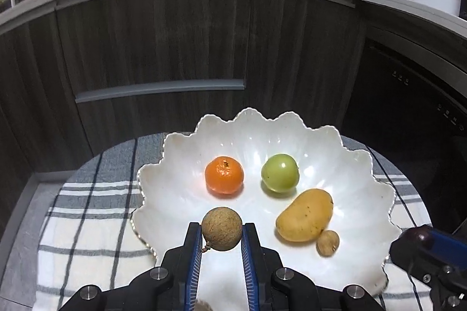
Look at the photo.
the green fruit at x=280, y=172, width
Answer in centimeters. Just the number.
4.6
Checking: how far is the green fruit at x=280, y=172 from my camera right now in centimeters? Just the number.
27.1
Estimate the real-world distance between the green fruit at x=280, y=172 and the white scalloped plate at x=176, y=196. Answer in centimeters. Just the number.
12.4
